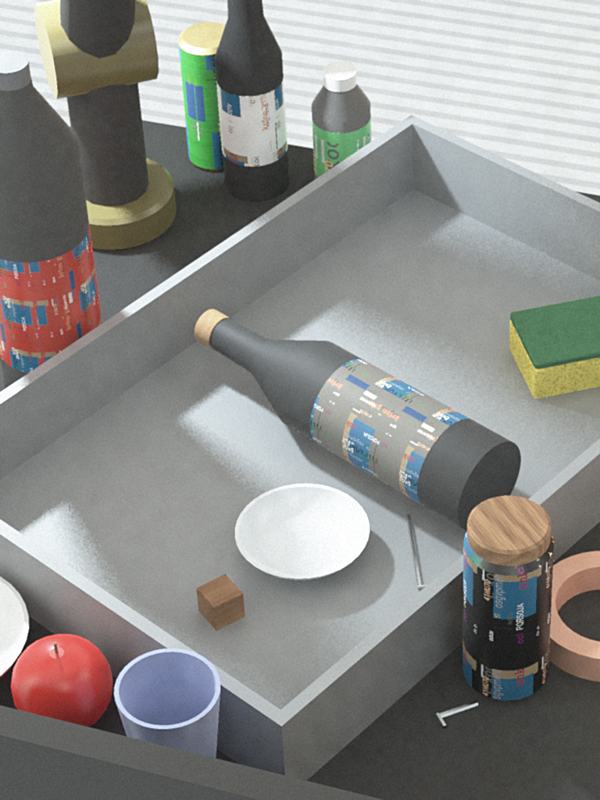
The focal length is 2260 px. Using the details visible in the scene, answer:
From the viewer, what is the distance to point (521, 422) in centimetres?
182.7

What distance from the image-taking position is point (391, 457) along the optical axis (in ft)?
5.66

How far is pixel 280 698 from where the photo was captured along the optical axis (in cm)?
161.6

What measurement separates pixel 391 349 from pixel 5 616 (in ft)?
1.40

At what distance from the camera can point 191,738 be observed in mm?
1496

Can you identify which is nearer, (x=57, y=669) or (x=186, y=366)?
(x=57, y=669)

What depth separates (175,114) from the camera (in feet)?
11.96

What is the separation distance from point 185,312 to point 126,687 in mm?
456

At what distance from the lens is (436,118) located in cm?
360.5

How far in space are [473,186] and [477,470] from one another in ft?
1.32

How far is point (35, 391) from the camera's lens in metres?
1.79

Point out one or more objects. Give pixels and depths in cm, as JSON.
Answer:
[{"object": "jar", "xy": [507, 598], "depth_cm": 153.3}, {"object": "hex key", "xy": [414, 553], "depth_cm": 171.6}]

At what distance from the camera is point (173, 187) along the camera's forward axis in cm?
204.1

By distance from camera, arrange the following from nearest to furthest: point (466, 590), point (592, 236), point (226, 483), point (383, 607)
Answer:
point (466, 590), point (383, 607), point (226, 483), point (592, 236)

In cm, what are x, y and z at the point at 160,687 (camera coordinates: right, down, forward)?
(-9.5, 19.6, 154.7)

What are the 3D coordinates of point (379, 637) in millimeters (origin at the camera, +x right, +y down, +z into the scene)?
(55, 163, 1560)

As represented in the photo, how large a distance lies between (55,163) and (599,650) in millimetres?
547

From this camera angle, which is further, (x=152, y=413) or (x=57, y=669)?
(x=152, y=413)
